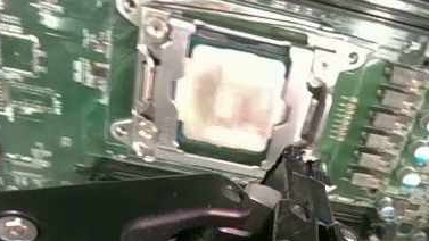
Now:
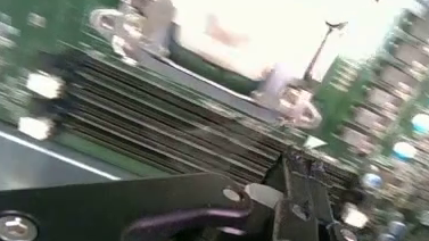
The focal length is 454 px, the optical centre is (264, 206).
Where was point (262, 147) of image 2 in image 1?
hidden
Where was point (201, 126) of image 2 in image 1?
hidden
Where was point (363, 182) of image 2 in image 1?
[381, 214]
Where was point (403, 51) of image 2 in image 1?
[389, 97]
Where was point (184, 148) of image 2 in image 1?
hidden
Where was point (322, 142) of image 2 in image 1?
[333, 187]
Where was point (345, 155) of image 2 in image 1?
[357, 193]
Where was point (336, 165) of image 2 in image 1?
[351, 203]
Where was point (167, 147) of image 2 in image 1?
hidden
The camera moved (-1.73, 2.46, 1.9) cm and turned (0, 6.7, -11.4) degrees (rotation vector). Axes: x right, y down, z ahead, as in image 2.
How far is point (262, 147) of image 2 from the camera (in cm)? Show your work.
In image 1: hidden, so can't triangulate
Depth: about 21.0 cm
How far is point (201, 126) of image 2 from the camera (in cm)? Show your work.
In image 1: hidden, so can't triangulate
Depth: about 20.5 cm
